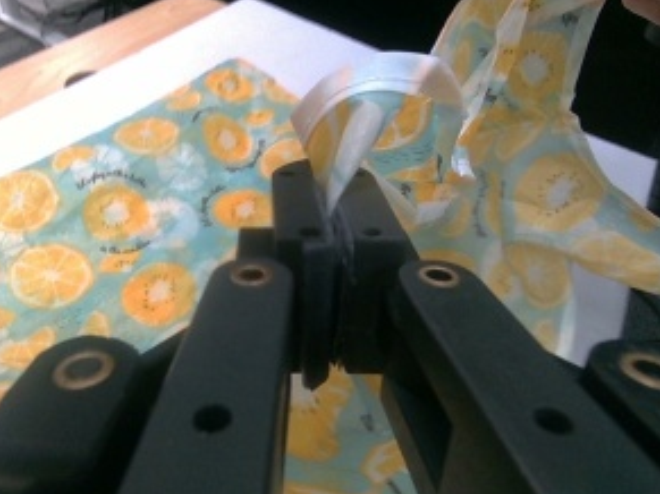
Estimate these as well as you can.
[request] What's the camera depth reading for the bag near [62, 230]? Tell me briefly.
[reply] I'd estimate 32 centimeters.
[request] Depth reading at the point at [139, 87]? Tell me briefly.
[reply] Close to 47 centimeters.
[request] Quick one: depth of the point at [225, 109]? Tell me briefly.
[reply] Its depth is about 44 centimeters.
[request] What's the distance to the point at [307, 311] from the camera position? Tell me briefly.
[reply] Somewhere near 9 centimeters.
